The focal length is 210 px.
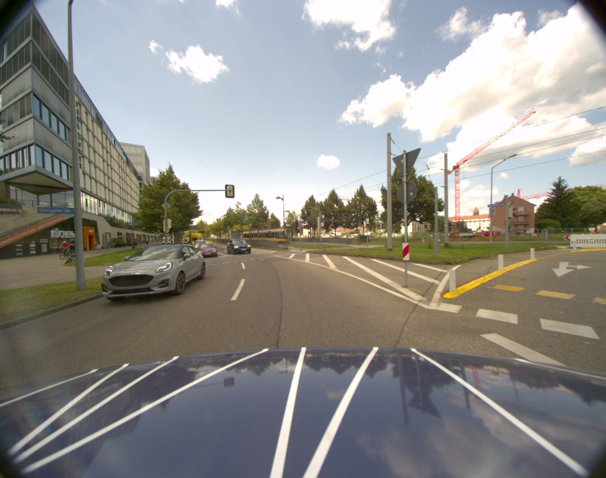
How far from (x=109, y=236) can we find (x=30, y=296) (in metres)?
54.2

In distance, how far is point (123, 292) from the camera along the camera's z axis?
529cm

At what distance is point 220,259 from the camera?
17.9 metres

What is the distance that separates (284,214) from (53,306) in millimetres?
20573

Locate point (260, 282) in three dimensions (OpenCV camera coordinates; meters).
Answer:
(-1.72, 1.59, 8.29)

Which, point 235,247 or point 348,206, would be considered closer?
point 235,247

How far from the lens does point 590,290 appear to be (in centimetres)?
518

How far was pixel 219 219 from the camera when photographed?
68815 mm

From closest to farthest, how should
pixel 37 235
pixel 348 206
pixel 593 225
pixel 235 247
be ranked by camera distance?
1. pixel 235 247
2. pixel 37 235
3. pixel 348 206
4. pixel 593 225

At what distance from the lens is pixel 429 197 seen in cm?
3308

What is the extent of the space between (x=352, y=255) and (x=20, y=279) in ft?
57.1

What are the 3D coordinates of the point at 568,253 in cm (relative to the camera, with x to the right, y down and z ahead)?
(1684, 77, 1359)

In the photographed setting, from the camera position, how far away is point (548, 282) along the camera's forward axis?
19.8ft

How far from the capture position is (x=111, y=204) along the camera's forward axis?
162 ft

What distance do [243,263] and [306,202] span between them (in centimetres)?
5107

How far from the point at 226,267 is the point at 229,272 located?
6.29 ft

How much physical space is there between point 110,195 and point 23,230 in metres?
32.4

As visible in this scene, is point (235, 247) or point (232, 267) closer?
point (232, 267)

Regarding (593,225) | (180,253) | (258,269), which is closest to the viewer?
(180,253)

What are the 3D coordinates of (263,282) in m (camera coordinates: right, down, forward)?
(-1.57, 1.58, 8.23)

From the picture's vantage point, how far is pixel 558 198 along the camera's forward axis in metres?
67.4

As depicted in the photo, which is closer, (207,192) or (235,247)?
(207,192)

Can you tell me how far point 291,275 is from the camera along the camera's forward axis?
9.31 metres
